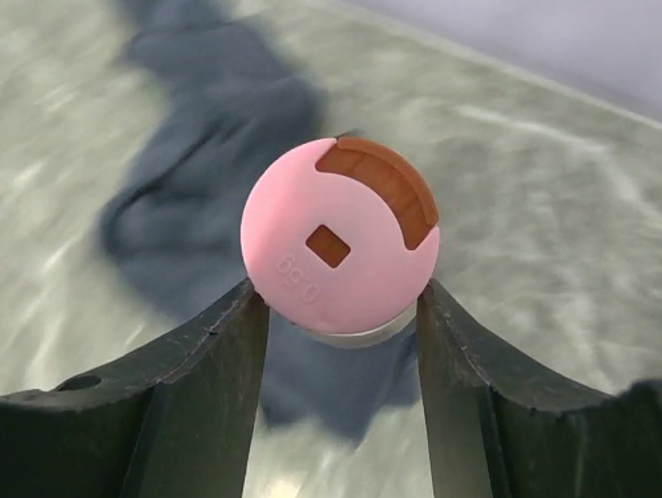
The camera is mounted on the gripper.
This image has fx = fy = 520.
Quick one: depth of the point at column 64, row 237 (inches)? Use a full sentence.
Relative to the camera, the point at column 64, row 237 sits at a depth of 14.0 inches.

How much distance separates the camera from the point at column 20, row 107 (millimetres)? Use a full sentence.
Along the camera's viewing axis, the point at column 20, row 107 is 383 millimetres out.

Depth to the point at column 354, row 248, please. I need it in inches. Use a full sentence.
Along the camera's viewing axis, the point at column 354, row 248 is 4.7 inches out.

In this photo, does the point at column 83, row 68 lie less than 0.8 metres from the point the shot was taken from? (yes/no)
yes

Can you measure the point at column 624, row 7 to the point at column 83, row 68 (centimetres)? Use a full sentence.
Between the point at column 624, row 7 and the point at column 83, row 68, the distance is 36.8 centimetres.

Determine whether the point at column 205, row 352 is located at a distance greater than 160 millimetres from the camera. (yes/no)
no

